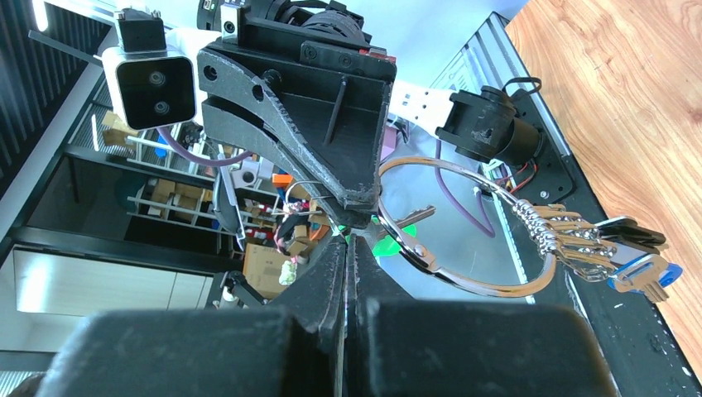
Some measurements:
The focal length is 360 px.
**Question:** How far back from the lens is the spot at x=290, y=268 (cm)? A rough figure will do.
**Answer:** 386

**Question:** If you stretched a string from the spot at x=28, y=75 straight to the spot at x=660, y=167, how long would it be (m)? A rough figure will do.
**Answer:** 4.60

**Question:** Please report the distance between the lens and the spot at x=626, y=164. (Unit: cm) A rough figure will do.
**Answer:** 40

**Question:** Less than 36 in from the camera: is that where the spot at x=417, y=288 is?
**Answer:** yes

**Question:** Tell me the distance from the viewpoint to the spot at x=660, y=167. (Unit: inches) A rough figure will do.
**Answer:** 14

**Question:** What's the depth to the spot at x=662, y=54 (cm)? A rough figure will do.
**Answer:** 39

